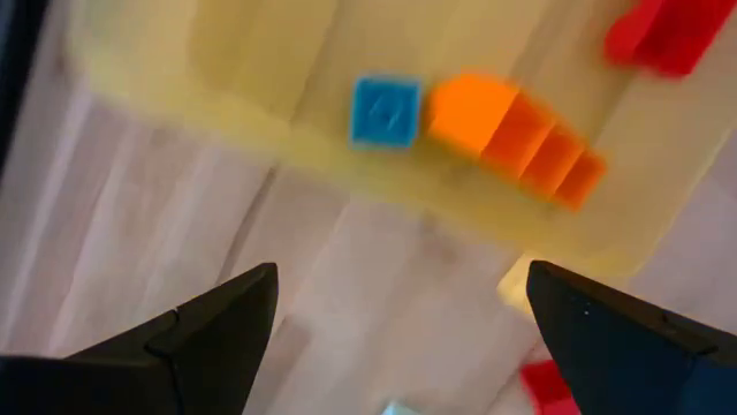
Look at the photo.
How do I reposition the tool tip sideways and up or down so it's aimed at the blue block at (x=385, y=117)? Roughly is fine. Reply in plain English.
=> It needs 0cm left and 4cm up.
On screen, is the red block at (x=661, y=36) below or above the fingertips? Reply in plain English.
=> The red block at (x=661, y=36) appears above the fingertips in the shot.
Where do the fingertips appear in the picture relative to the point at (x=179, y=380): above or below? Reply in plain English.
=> In the picture, the fingertips are above the point at (x=179, y=380).
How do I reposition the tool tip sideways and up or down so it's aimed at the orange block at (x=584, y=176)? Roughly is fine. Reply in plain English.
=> It needs 9cm right and 1cm up.
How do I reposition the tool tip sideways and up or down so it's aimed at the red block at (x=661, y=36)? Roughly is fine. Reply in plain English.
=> It needs 12cm right and 7cm up.
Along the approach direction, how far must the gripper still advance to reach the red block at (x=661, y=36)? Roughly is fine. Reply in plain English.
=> Approximately 9cm.
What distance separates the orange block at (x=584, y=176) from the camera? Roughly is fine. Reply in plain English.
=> 18cm from the camera.
